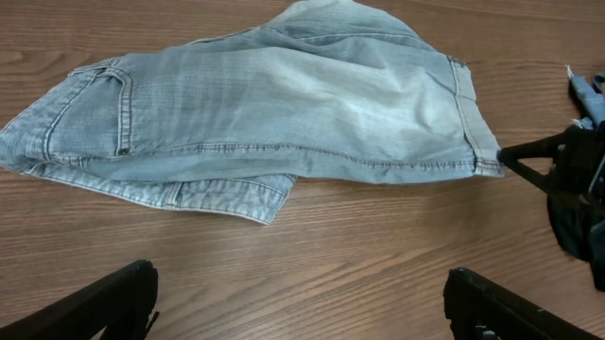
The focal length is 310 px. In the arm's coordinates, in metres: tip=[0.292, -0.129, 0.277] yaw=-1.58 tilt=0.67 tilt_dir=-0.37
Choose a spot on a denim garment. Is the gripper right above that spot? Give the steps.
Denim garment: at (318, 94)
Where the gripper would land: (236, 234)
Error right in the picture ~ 0.078 m
Error up in the picture ~ 0.158 m
Picture right, in the arm's axes = (cos(yaw), sin(yaw)) = (cos(-1.58), sin(-1.58)) = (-0.009, -1.000)
Picture up, in the arm's axes = (-sin(yaw), cos(yaw)) = (1.000, -0.009)
Move = error right * picture right + error up * picture up = 0.078 * (-0.009, -1.000) + 0.158 * (1.000, -0.009) = (0.157, -0.079) m
Target = tip + move = (0.292, -0.129) + (0.157, -0.079) = (0.449, -0.208) m
Length of the move = sqrt(0.157**2 + (-0.079)**2) = 0.176 m
Lined up (within 0.02 m)? 0.176 >= 0.02, so no
